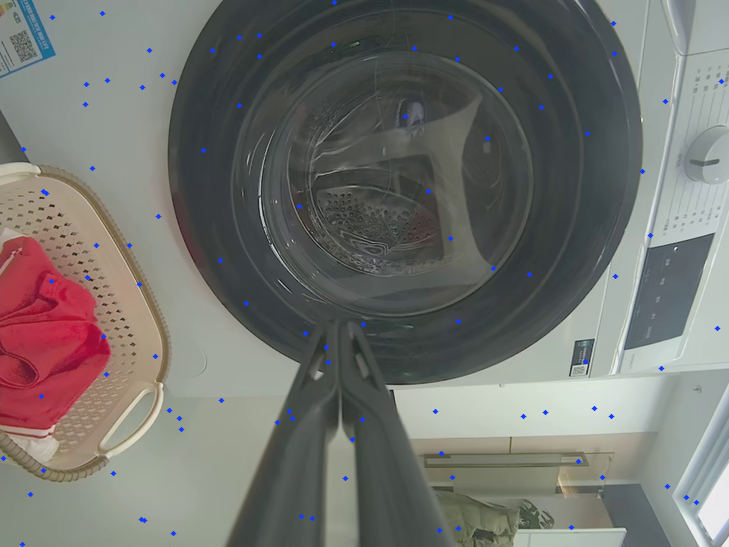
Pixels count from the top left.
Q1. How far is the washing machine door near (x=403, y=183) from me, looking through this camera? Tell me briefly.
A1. Maybe 399mm.

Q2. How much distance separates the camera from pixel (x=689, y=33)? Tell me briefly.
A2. 327mm or so.

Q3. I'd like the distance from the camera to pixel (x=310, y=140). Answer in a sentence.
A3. That's 370mm.

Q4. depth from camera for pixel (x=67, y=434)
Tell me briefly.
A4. Estimated at 307mm.

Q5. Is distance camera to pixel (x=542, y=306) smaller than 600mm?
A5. Yes

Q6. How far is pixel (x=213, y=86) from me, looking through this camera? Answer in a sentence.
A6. The camera is 299mm from pixel (x=213, y=86).

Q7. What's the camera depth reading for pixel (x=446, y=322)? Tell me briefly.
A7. 437mm or so.

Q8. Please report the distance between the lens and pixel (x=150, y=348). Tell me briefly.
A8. 337mm from the camera.

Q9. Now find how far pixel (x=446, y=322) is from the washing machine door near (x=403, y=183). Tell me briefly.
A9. Approximately 165mm.

